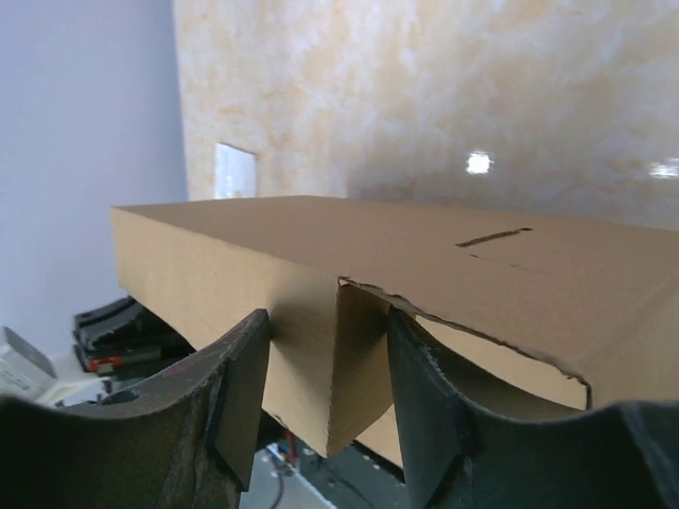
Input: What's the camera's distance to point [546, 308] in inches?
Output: 4.5 inches.
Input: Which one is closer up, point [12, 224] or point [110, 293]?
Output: Point [12, 224].
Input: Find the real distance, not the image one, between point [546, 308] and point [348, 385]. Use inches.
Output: 2.7 inches.
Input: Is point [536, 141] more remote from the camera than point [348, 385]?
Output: Yes.
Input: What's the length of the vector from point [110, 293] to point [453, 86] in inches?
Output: 25.7 inches.
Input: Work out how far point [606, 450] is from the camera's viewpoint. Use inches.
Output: 1.4 inches.
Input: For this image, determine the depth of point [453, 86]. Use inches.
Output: 12.9 inches.
